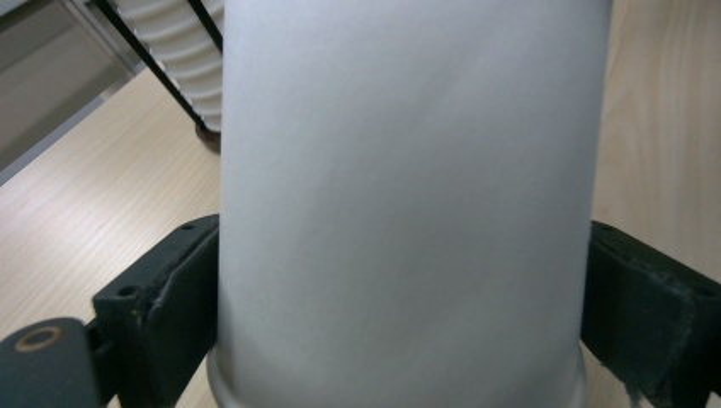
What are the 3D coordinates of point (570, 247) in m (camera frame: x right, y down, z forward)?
(0.037, 0.007, 0.064)

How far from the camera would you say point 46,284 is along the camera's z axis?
0.25 m

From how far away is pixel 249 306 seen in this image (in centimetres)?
6.6

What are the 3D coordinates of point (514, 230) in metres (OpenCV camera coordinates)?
(0.025, 0.004, 0.060)

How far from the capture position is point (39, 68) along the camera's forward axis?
4.273 feet

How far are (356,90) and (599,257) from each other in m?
0.06

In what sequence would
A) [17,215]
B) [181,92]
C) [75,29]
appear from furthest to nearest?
[75,29], [17,215], [181,92]

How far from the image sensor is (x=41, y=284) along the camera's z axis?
9.99 inches

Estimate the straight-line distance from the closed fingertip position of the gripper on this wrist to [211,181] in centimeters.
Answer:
19.7

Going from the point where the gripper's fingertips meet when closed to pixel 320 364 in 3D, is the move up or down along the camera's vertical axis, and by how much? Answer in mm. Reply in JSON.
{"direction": "down", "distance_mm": 20}

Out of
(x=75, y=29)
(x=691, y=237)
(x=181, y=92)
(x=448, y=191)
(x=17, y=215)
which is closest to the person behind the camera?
(x=448, y=191)

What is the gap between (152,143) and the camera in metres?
0.34

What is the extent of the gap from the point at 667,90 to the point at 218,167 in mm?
283

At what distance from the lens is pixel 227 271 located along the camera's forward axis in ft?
0.23

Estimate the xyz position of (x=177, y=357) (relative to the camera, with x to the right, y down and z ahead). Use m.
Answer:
(-0.034, 0.028, 0.068)

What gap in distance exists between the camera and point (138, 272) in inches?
2.64

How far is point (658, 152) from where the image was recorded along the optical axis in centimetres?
17.1

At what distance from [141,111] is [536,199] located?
17.24 inches

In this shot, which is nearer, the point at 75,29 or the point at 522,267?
the point at 522,267

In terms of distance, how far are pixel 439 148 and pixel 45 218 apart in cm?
38.2

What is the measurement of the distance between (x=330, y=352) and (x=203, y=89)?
23.6 centimetres

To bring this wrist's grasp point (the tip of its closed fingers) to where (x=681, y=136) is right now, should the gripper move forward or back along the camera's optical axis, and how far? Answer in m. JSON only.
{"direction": "forward", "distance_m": 0.060}

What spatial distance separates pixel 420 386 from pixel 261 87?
5.7 centimetres

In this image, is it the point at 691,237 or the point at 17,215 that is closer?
the point at 691,237

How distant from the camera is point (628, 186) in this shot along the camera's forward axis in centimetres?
16.6

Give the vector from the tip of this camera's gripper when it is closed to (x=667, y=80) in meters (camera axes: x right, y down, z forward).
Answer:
(0.156, -0.074, 0.084)
